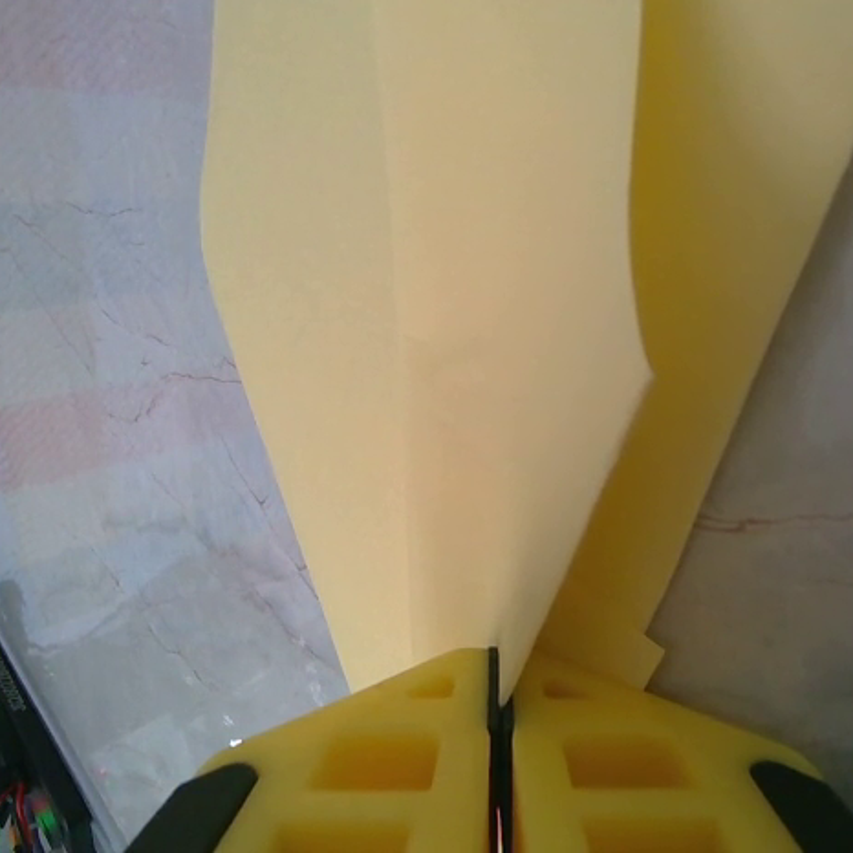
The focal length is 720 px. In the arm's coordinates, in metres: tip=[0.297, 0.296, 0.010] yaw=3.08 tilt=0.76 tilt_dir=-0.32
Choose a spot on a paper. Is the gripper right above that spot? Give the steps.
Paper: pixel (416, 174)
Where the gripper would land: (512, 680)
Gap right in the picture: about -0.011 m
Gap up in the picture: about 0.063 m
Picture right, in the arm's axes = (cos(yaw), sin(yaw)) = (cos(3.08), sin(3.08)) = (-0.998, 0.062)
Picture up, in the arm's axes = (-sin(yaw), cos(yaw)) = (-0.062, -0.998)
Move = gap right * picture right + gap up * picture up = -0.011 * (-0.998, 0.062) + 0.063 * (-0.062, -0.998) = (0.007, -0.064) m
New position = tip + move = (0.297, 0.296) + (0.007, -0.064) = (0.304, 0.232) m
Length of the move = sqrt(0.007^2 + (-0.064)^2) = 0.064 m
Lined up (within 0.02 m)? 0.064 >= 0.02, so no
